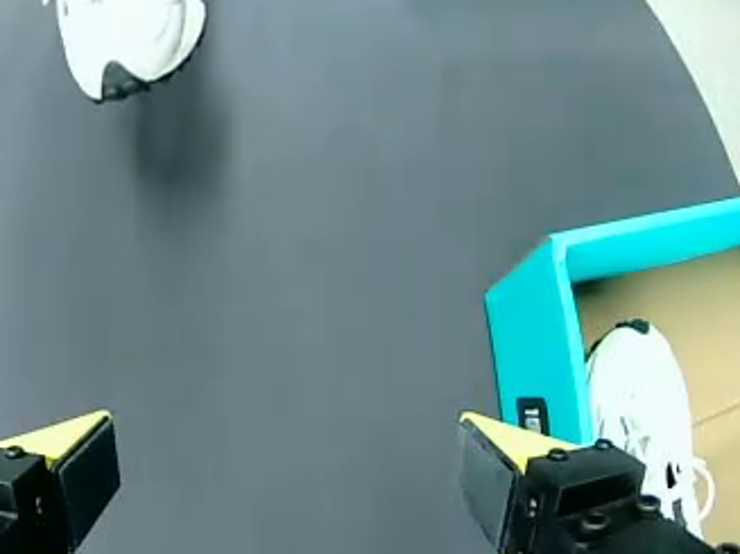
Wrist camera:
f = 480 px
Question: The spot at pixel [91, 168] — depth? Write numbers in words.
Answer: three hundred ninety-five millimetres

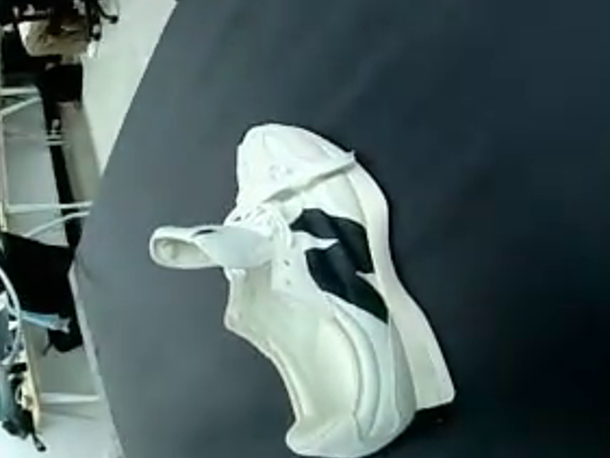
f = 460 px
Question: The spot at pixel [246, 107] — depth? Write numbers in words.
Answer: four hundred ninety-nine millimetres

